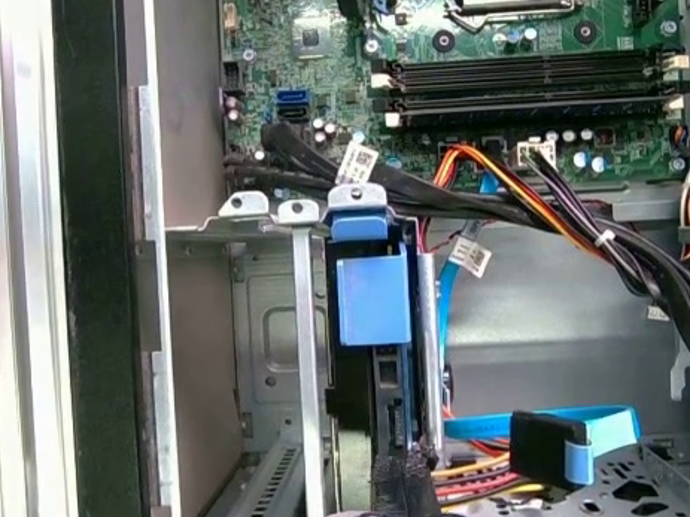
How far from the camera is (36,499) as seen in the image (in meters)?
0.354

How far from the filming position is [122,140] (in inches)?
6.51

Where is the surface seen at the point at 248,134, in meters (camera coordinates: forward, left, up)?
(0.321, 0.052, 0.067)

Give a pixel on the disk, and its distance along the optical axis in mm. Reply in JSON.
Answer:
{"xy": [373, 298], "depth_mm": 177}

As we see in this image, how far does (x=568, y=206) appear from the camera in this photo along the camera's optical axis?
0.257 meters

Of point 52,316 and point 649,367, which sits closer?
point 649,367

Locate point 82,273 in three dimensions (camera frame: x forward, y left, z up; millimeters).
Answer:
(165, 73, -4)

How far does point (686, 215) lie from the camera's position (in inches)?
11.26

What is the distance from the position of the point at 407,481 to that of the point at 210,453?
0.145m

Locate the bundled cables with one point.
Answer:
[604,231]

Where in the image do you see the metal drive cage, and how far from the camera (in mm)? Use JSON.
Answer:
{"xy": [268, 337], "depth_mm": 336}

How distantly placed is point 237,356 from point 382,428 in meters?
0.170

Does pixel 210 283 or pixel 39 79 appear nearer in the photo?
pixel 210 283

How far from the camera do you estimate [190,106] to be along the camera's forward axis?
10.56 inches

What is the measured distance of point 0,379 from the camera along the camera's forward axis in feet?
1.164

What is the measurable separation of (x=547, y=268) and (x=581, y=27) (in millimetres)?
131

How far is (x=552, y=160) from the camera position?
287 mm

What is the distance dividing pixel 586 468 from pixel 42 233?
33.1 cm

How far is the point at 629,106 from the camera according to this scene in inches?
11.16
